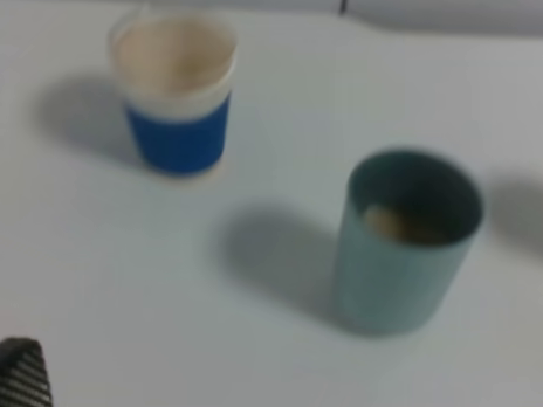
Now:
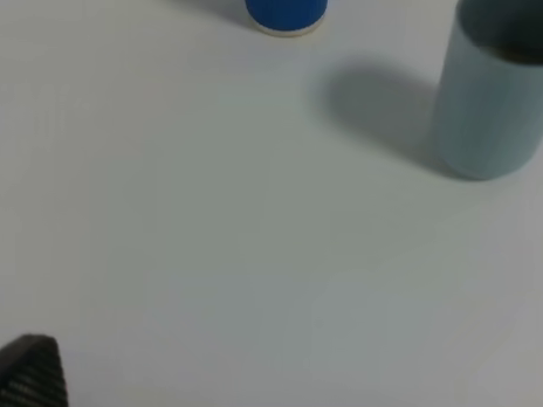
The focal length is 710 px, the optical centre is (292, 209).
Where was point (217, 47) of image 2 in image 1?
[106, 193]
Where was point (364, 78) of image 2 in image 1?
[262, 230]
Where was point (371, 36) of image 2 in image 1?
[270, 182]
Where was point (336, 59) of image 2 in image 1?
[233, 207]
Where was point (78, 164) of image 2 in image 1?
out of view
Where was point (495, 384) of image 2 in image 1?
out of view
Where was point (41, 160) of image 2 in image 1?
out of view
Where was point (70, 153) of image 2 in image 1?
out of view
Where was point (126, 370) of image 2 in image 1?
out of view
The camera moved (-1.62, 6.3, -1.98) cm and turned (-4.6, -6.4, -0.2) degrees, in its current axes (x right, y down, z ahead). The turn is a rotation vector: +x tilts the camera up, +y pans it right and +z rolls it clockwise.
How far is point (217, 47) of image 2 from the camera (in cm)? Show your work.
Match in image 1: (106, 193)
Lens distortion: small
Corrected for the turn = (106, 193) rotated by (4.6, 6.4, 0.2) degrees = (188, 136)
Shift in y = 136 − 47 = 89 px
Pixels from centre = 136 − 209 = -73 px
Depth = (focal length × move down − pixels from centre × move ahead) ÷ shift = (710 × 6.3 − (-73) × (-1.98)) ÷ 89 = (4473 − 144.54) ÷ 89 = 4328.46 ÷ 89 = 48.6 cm
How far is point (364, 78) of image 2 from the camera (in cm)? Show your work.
Match in image 1: (262, 230)
Lens distortion: small
Corrected for the turn = (262, 230) rotated by (4.6, 6.4, 0.2) degrees = (341, 173)
Shift in y = 173 − 78 = 95 px
Pixels from centre = 173 − 209 = -36 px
Depth = (focal length × move down − pixels from centre × move ahead) ÷ shift = (710 × 6.3 − (-36) × (-1.98)) ÷ 95 = (4473 − 71.28) ÷ 95 = 4401.72 ÷ 95 = 46.3 cm
